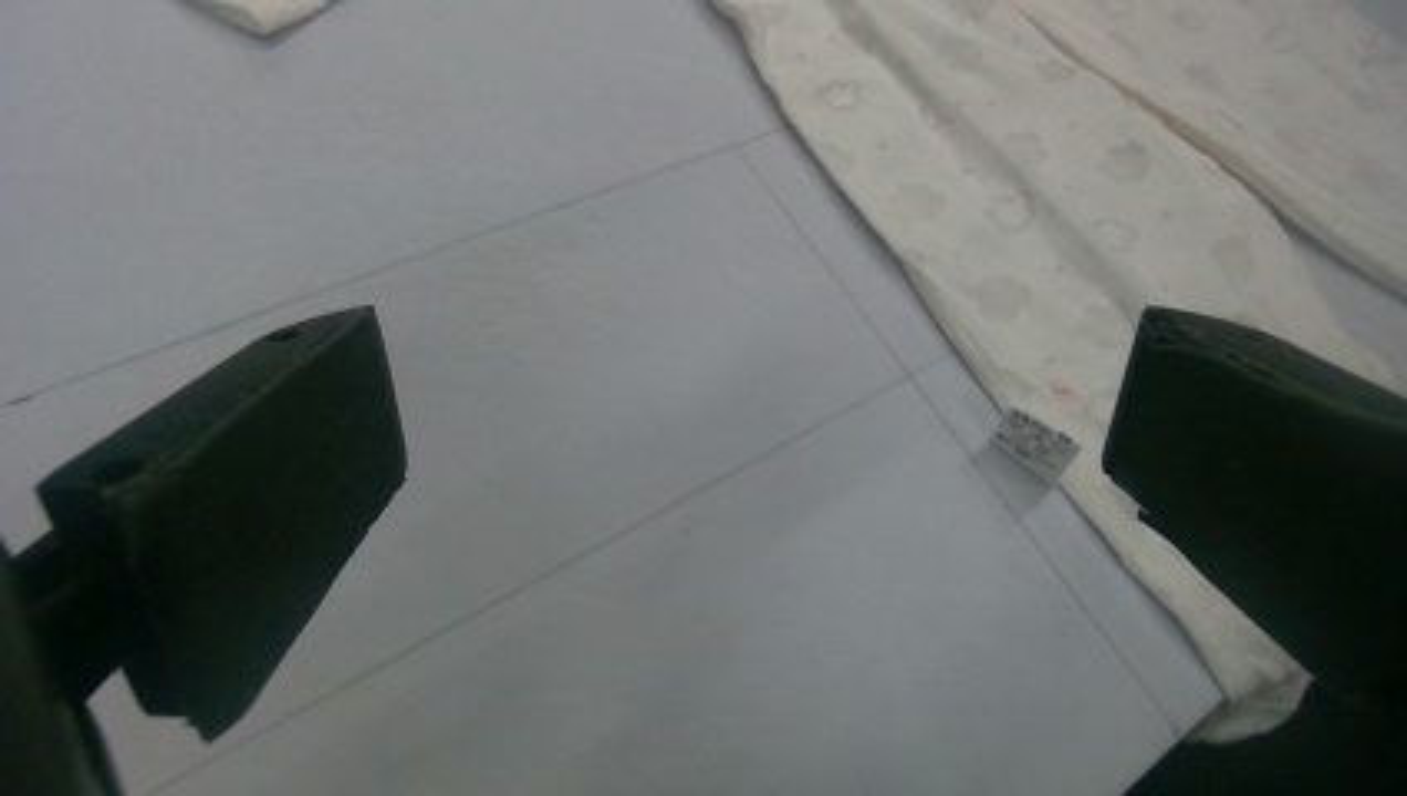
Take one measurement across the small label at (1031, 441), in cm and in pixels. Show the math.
Physical size ≈ 1.9 cm
Opposite edges: (1002, 422), (1068, 467)
Size in the image = √((1068 − 1002)² + (467 − 422)²) = 80 px
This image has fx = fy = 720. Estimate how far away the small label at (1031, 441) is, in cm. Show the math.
Distance from the camera = focal length × physical size / size in the image = 720 × 1.9 / 80 = 17.1 cm
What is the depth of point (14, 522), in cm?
15.0
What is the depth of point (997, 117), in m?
0.247
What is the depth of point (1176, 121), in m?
0.254
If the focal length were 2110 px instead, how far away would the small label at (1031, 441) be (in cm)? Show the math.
Distance from the camera = focal length × physical size / size in the image = 2110 × 1.9 / 80 = 50.1 cm
